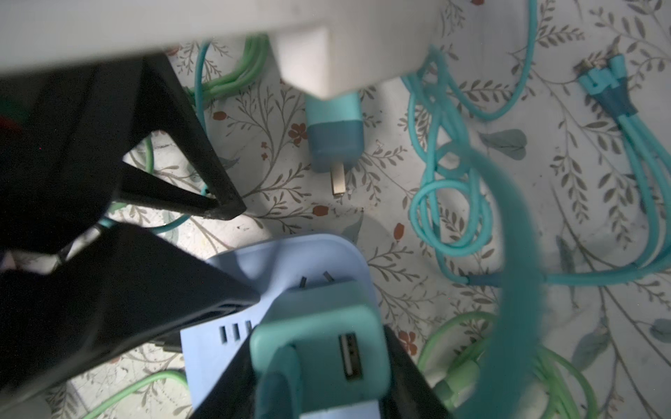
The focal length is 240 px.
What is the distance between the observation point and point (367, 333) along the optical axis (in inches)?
2.72

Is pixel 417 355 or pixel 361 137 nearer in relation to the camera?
pixel 361 137

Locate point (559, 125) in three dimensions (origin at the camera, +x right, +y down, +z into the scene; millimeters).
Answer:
(151, -48, 151)

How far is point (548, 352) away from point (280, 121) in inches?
7.95

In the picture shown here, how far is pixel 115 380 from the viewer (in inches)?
5.60

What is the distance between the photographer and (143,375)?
0.142 metres

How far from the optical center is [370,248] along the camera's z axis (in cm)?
14.7

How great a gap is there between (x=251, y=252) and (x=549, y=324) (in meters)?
0.185

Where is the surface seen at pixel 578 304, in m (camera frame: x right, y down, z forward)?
(0.159, 0.058, 0.147)

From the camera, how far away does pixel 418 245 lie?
0.147 m

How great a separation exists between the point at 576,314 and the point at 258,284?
0.194 m

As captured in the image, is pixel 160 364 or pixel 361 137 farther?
pixel 160 364

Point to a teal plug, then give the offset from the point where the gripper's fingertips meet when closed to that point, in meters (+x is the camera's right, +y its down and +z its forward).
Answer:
(319, 348), offset (0.000, -0.011, -0.026)

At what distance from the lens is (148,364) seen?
0.143 metres

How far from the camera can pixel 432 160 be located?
13.9 centimetres

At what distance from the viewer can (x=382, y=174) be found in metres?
0.149

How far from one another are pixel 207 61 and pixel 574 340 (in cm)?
28.2

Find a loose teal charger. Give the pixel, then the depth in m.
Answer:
[336, 133], 0.108 m
